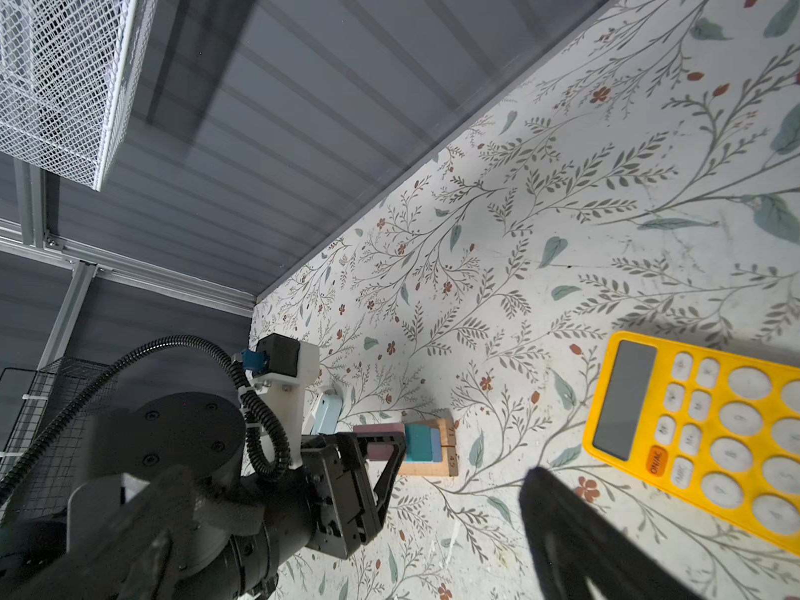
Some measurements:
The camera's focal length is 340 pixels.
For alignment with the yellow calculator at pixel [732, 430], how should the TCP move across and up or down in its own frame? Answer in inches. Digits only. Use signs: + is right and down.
8.4, 2.4
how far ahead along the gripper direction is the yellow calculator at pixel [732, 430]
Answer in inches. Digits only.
2.9
